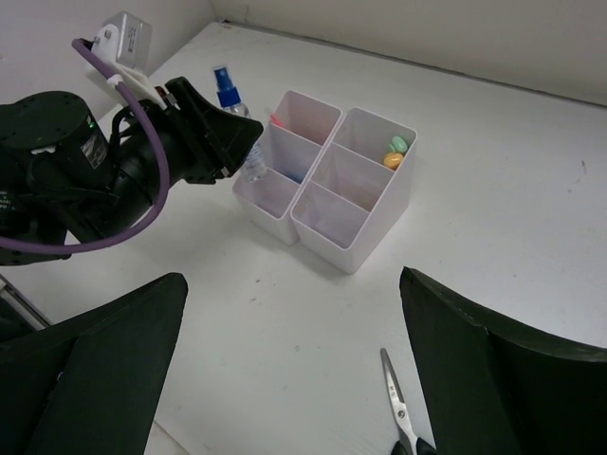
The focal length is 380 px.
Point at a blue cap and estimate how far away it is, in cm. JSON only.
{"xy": [229, 95], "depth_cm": 39.1}
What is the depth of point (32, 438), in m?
0.068
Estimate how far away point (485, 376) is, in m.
0.079
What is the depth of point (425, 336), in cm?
11.8
